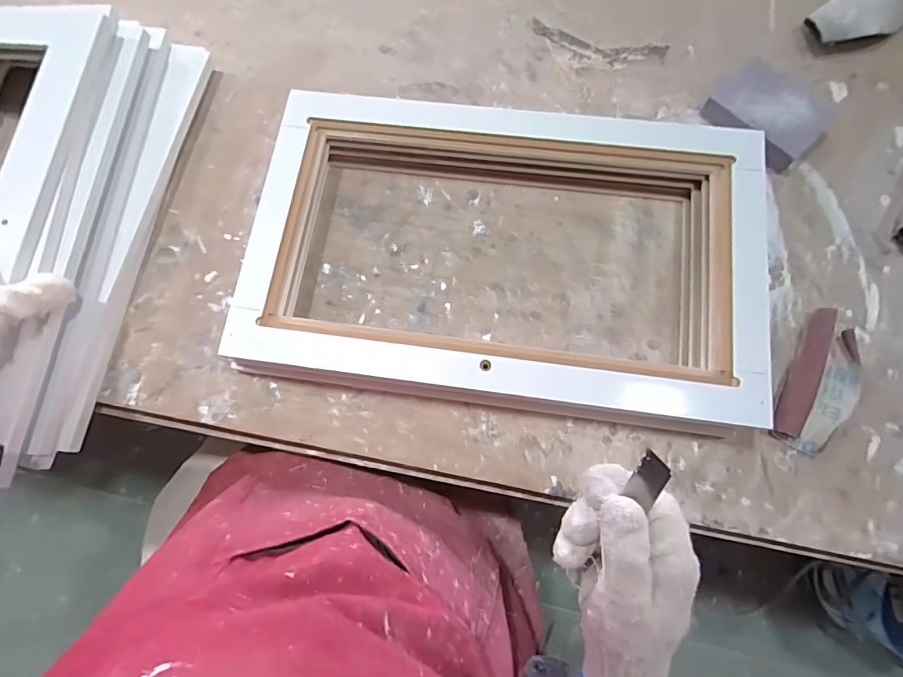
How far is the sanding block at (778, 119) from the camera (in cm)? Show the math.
Endpoints: (722, 81), (812, 148)
Real size ~ 10.9 cm
Size in the image = sqrt((812 - 722)**2 + (148 - 81)**2) = 112 px
Focal length ~ 470 px
Distance from the camera = focal length * real size / size in the image = 470 * 10.9 / 112 = 45.7 cm
